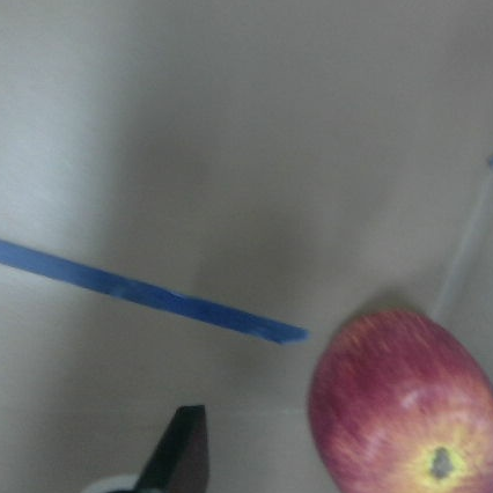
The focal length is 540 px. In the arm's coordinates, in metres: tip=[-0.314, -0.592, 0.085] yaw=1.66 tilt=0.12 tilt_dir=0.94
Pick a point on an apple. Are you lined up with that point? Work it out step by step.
Apple: at (407, 404)
Spot straight below the gripper: (341, 324)
Gap right in the image: about 0.019 m
Gap up in the image: about -0.015 m
Image right, in the arm's axes = (cos(yaw), sin(yaw)) = (cos(1.66), sin(1.66)) = (-0.089, 0.996)
Image up, in the arm's axes = (-sin(yaw), cos(yaw)) = (-0.996, -0.089)
Move = gap right * image right + gap up * image up = 0.019 * (-0.089, 0.996) + (-0.015) * (-0.996, -0.089) = (0.013, 0.020) m
Goal = tip + move = (-0.314, -0.592) + (0.013, 0.020) = (-0.301, -0.572) m
Length of the move = sqrt(0.013^2 + 0.020^2) = 0.024 m
Lined up (within 0.02 m)? 0.024 >= 0.02, so no
